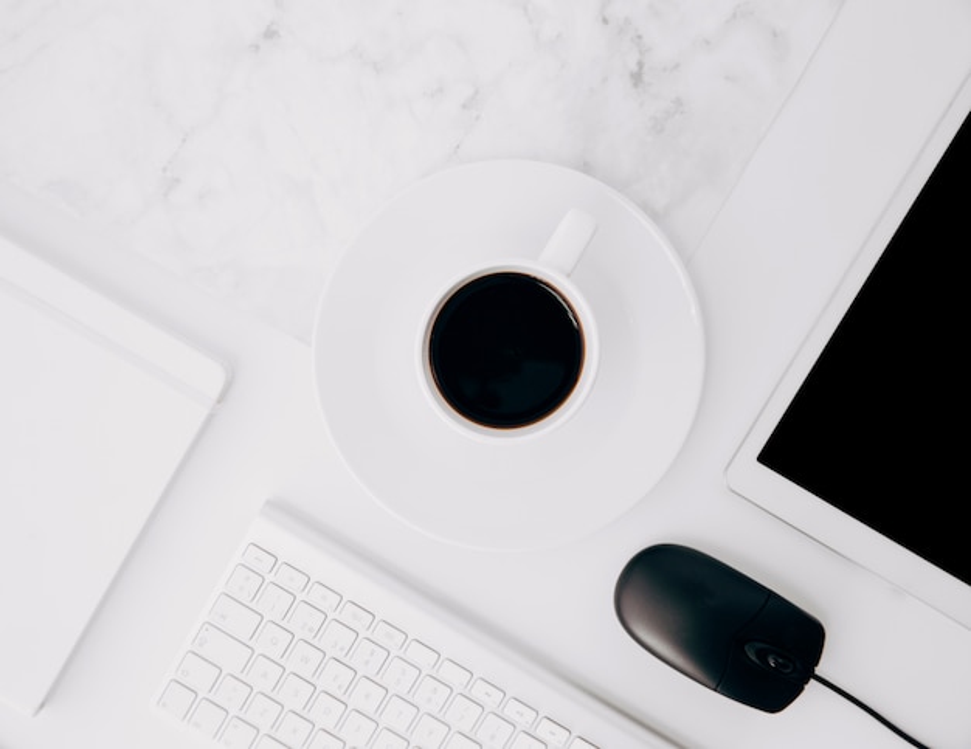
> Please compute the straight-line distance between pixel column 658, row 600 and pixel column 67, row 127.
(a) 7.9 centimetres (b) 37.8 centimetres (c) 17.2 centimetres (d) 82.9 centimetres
(b)
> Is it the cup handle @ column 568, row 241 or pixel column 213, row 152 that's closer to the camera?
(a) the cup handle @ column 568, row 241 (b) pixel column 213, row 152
(a)
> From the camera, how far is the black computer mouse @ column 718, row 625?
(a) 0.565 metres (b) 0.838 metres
(a)
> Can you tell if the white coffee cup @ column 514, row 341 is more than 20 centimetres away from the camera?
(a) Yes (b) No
(a)
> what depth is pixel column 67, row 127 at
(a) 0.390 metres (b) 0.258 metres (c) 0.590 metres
(c)
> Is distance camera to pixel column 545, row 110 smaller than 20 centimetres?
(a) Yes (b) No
(b)
